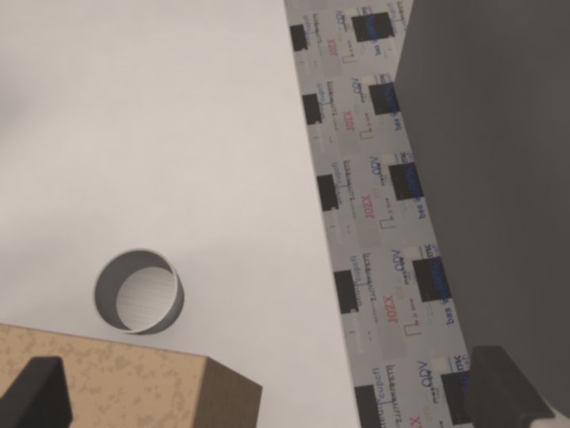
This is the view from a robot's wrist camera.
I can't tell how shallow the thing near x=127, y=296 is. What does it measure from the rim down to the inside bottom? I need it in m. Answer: around 0.03 meters
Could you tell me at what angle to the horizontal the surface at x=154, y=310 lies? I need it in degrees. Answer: around 0°
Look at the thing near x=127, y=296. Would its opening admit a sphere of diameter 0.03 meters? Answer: yes
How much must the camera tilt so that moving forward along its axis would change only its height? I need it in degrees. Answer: around 23°
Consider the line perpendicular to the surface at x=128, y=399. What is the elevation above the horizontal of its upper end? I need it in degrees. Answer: around 90°
